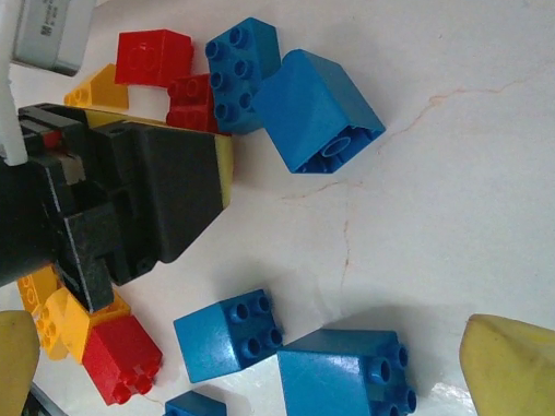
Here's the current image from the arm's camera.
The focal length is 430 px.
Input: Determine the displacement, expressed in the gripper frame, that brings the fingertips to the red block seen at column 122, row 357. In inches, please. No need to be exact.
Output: Go 3 in left, 6 in down and 5 in forward.
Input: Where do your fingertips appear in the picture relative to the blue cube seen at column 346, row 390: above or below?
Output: In the picture, the fingertips are above the blue cube seen at column 346, row 390.
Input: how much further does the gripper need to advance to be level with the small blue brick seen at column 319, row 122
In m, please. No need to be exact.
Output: It's 0.08 m.
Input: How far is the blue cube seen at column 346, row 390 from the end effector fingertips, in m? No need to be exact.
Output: 0.08 m from the fingertips.
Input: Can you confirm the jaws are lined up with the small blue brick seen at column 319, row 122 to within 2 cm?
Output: No
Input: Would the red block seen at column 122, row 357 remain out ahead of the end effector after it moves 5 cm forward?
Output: Yes
